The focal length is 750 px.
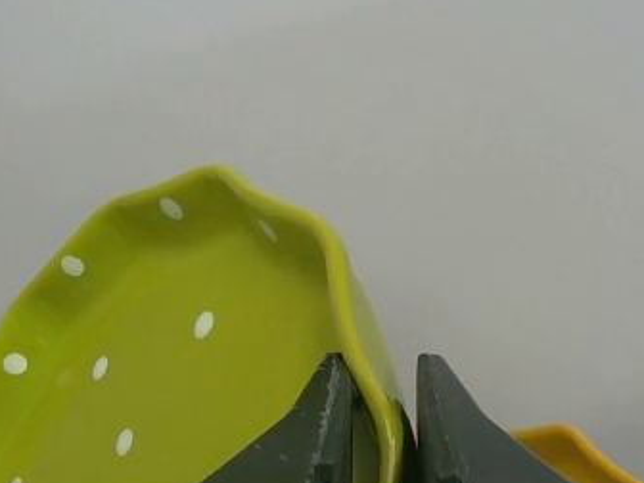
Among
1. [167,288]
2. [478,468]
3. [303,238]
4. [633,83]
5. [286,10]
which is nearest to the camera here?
[478,468]

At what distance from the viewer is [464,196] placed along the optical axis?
386mm

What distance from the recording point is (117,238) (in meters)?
0.225

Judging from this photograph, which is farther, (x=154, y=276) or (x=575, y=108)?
(x=575, y=108)

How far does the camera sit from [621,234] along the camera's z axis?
373mm

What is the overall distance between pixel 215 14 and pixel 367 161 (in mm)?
105

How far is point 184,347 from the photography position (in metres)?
0.197

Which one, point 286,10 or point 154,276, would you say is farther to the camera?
point 286,10

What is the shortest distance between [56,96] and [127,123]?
42mm

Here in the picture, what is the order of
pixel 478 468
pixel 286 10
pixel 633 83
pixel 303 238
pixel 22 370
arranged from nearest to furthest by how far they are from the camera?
pixel 478 468 → pixel 303 238 → pixel 22 370 → pixel 633 83 → pixel 286 10

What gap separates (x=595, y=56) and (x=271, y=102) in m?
0.162

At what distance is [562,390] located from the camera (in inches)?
16.14

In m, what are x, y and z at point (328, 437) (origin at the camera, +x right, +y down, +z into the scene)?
(0.001, 0.026, 0.098)

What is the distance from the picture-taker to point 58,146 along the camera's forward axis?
1.426 ft

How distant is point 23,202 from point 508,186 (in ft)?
0.914

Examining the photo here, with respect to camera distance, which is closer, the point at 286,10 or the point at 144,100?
the point at 286,10

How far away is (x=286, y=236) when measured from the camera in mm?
179

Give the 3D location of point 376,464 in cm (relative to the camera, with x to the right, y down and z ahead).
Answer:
(0.9, 3.6, 11.9)

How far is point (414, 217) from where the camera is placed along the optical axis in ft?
1.302

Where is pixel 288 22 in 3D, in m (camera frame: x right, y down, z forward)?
(-0.016, -0.108, 0.378)

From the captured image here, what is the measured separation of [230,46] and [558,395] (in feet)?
0.850

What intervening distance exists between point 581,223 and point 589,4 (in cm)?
10.7

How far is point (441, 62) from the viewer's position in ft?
1.203
